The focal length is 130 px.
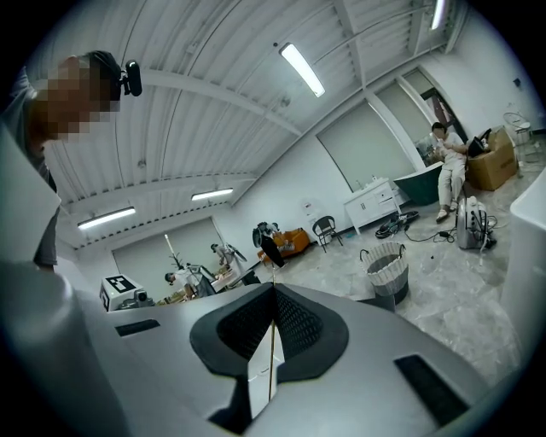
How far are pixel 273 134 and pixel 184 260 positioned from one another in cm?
436.9

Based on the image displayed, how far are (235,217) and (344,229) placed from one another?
401.5 cm

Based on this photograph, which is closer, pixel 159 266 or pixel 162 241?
pixel 159 266

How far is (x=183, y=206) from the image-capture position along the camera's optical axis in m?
3.43

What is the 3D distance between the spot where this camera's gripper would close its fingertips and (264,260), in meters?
4.32

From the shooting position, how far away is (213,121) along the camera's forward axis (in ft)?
5.21

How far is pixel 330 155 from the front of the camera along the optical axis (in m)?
2.81

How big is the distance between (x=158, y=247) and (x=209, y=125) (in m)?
3.69

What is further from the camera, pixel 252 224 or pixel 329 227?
pixel 252 224

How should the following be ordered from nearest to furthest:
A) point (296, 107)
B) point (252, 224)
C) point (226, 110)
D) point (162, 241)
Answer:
point (226, 110) < point (296, 107) < point (162, 241) < point (252, 224)

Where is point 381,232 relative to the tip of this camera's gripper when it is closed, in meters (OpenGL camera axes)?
(1.793, -0.149, -1.659)

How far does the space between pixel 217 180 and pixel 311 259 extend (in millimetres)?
2899

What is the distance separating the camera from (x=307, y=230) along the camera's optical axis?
11.768 feet

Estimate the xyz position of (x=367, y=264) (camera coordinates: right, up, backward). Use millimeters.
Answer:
(845, -395, -984)

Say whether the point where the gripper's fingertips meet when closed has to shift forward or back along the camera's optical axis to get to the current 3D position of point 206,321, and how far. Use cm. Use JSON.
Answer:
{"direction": "back", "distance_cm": 5.3}

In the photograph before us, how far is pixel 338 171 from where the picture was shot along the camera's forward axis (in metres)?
2.80

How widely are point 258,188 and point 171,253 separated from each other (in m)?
3.51

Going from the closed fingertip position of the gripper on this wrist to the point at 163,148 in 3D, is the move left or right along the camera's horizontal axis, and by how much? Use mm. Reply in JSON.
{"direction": "left", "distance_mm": 1662}

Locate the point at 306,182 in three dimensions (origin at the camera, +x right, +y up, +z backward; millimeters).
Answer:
(877, 1011, -3291)

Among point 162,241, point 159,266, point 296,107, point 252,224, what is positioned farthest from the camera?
point 252,224

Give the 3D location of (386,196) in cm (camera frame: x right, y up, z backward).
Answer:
(211.0, 44.1, -193.4)

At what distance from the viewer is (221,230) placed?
461.4 centimetres

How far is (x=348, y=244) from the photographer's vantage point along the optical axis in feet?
7.57

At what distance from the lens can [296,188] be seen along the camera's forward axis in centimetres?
349.2

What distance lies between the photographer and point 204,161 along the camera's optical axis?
2.32 m

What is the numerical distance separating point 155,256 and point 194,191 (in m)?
2.31

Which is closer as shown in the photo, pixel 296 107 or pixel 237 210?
pixel 296 107
